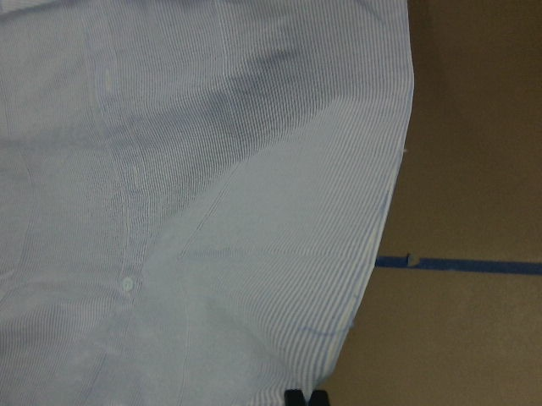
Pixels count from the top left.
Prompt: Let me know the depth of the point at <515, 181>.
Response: approximately 27.9 cm

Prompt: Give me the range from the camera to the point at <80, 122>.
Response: approximately 39.2 cm

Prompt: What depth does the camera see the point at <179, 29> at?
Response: approximately 32.8 cm

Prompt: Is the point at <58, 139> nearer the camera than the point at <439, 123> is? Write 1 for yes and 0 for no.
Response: 0

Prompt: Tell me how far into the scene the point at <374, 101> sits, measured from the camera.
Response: approximately 27.9 cm

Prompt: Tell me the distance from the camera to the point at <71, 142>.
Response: approximately 40.5 cm

